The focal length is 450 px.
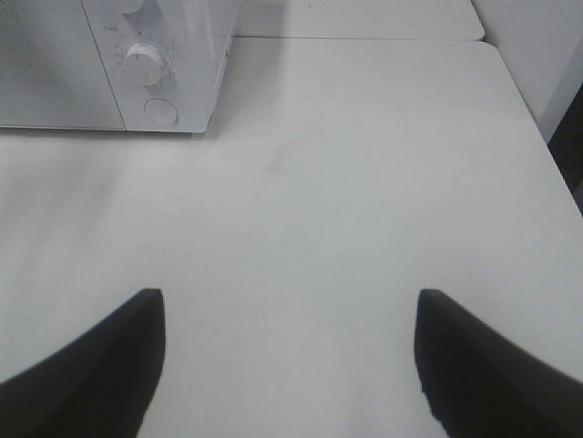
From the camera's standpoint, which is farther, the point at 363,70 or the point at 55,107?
the point at 363,70

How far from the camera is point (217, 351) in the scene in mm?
360

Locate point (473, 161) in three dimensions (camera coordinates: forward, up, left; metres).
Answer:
(0.511, 0.045, -0.203)

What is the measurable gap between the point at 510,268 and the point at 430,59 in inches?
14.06

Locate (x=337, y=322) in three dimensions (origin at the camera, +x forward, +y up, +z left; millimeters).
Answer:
(376, -100, -38)

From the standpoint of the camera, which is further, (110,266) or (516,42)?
(516,42)

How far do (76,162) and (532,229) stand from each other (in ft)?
1.58

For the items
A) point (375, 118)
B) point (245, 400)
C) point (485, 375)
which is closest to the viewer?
point (485, 375)

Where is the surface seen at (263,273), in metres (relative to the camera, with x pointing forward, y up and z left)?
(0.409, -0.064, 0.025)

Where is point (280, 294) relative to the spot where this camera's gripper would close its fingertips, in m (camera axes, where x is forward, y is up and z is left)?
(0.274, -0.049, 0.010)

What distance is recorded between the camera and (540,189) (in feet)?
1.58

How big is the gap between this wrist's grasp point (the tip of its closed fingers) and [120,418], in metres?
0.05

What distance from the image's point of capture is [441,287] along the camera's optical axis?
1.311ft

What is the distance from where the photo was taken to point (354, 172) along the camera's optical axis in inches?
19.58

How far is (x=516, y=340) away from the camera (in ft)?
1.20

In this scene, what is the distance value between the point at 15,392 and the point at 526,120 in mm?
603

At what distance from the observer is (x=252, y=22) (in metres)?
0.73

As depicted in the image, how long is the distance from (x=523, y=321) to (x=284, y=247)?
21.1 cm

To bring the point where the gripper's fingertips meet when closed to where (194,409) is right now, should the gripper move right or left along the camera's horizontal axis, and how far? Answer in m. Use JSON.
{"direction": "left", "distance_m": 0.070}

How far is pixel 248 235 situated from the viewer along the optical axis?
0.44 meters

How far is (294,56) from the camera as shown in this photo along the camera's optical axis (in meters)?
0.66

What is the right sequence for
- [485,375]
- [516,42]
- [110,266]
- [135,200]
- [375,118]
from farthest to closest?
[516,42] > [375,118] > [135,200] > [110,266] > [485,375]

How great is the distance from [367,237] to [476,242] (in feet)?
0.34

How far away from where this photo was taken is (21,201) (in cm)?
47.0

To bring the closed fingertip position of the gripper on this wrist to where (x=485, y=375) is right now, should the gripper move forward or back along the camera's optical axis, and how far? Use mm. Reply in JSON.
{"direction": "back", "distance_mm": 34}

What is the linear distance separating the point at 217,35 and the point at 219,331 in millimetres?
355

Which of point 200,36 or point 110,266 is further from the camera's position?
point 200,36
